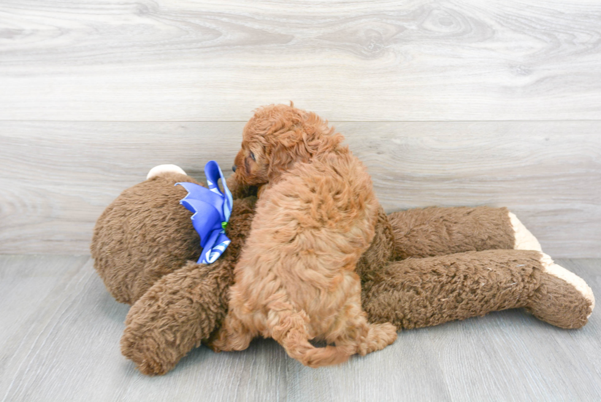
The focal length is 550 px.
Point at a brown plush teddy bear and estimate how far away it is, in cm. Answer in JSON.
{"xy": [389, 272], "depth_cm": 73.1}
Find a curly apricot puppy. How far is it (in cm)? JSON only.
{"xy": [303, 243], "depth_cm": 59.9}
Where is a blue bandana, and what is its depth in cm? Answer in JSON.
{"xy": [210, 212], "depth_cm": 65.6}
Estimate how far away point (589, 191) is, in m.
0.84
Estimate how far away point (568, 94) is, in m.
0.79
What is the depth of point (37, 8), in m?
0.76
